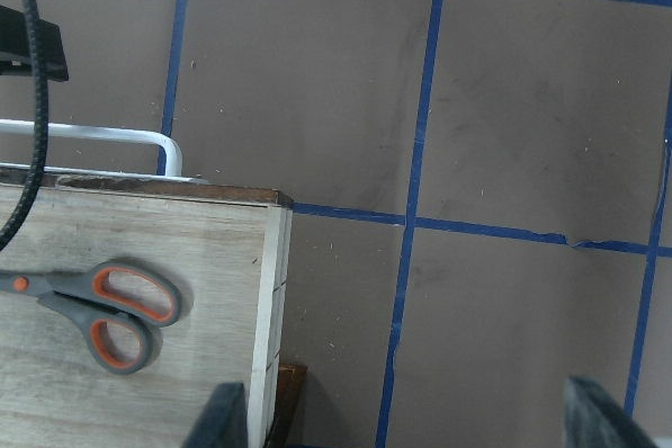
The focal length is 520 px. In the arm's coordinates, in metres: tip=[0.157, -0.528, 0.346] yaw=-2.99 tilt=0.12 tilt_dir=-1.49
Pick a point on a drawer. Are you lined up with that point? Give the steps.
Drawer: at (270, 268)
Where the gripper would land: (376, 269)
Error right in the picture ≈ -0.072 m
Error up in the picture ≈ 0.020 m
Picture right, in the arm's axes = (cos(yaw), sin(yaw)) = (cos(-2.99), sin(-2.99)) = (-0.989, -0.151)
Picture up, in the arm's axes = (-sin(yaw), cos(yaw)) = (0.151, -0.989)
Move = error right × picture right + error up × picture up = -0.072 × (-0.989, -0.151) + 0.020 × (0.151, -0.989) = (0.074, -0.009) m
Goal = tip + move = (0.157, -0.528) + (0.074, -0.009) = (0.231, -0.537) m
Length of the move = √(0.074² + (-0.009)²) = 0.075 m
Lined up (within 0.02 m)? 0.075 ≥ 0.02, so no
